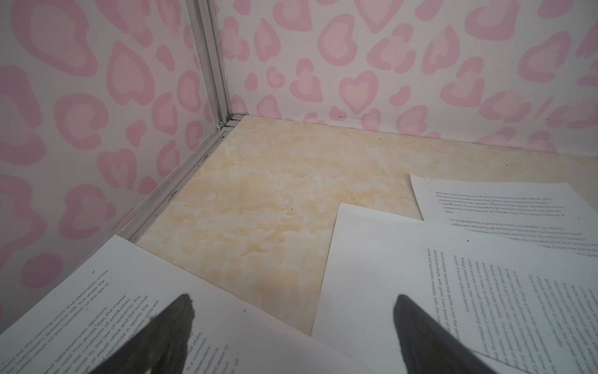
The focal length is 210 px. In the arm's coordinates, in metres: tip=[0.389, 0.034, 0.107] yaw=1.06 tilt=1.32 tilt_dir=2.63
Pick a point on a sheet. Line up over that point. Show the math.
Sheet: pixel (536, 213)
Where the gripper would land: (287, 363)
Offset right in the image ≈ 0.308 m
Offset up in the image ≈ 0.135 m
Image right, in the arm's axes = (cos(yaw), sin(yaw)) = (cos(1.06), sin(1.06)) = (0.489, 0.872)
Image up, in the arm's axes = (-sin(yaw), cos(yaw)) = (-0.872, 0.489)
Move = offset right × image right + offset up × image up = 0.308 × (0.489, 0.872) + 0.135 × (-0.872, 0.489) = (0.033, 0.335) m
Goal = tip + move = (0.389, 0.034) + (0.033, 0.335) = (0.422, 0.369) m
Length of the move = √(0.033² + 0.335²) = 0.337 m
Lined up before moving (within 0.02 m)? 0.337 ≥ 0.02, so no
